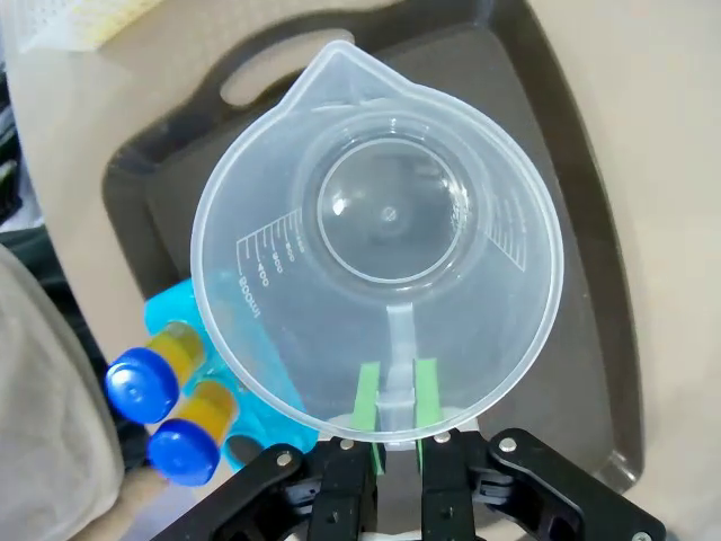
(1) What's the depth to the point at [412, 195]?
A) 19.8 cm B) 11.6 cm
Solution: A
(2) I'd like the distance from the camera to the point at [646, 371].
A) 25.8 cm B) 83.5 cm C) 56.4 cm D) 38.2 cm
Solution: A
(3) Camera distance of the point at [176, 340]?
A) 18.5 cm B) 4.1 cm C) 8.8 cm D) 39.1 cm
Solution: A
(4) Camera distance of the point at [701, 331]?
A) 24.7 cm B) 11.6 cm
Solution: A
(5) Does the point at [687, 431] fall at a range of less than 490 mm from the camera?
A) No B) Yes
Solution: B
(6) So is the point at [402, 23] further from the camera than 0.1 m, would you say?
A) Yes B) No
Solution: A
